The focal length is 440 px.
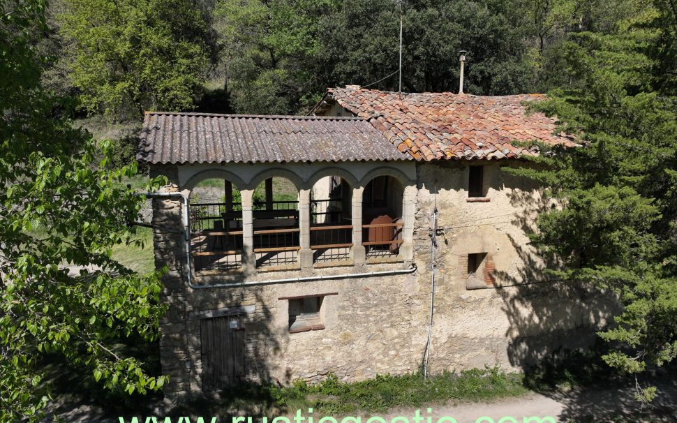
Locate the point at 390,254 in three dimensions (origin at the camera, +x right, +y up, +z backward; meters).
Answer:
(1.35, -1.12, -11.55)

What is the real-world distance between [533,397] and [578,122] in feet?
23.4

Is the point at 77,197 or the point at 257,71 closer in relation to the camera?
the point at 77,197

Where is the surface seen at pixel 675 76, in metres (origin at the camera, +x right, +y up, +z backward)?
(6.45, 2.59, -8.51)

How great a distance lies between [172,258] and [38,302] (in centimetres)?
441

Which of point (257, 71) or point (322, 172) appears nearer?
point (322, 172)

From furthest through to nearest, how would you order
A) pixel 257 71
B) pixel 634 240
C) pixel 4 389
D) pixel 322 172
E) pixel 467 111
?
1. pixel 257 71
2. pixel 467 111
3. pixel 322 172
4. pixel 634 240
5. pixel 4 389

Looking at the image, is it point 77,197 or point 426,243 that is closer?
point 77,197

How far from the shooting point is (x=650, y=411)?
1126 centimetres

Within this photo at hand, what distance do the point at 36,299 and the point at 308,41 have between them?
90.9 feet

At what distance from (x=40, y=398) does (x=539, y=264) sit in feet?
37.3

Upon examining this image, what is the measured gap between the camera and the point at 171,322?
32.5ft

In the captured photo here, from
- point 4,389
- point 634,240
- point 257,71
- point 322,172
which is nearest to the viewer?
point 4,389

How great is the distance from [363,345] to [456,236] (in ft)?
12.0

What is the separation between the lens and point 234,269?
10297 mm

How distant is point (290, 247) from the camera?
10453 millimetres

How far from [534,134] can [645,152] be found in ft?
12.4

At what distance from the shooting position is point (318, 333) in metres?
10.9

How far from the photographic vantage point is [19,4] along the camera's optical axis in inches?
250

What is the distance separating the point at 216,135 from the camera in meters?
10.5

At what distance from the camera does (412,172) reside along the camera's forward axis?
10.8 m

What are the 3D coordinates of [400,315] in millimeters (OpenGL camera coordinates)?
(1591, -2657, -11312)

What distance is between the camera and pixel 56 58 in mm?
7410
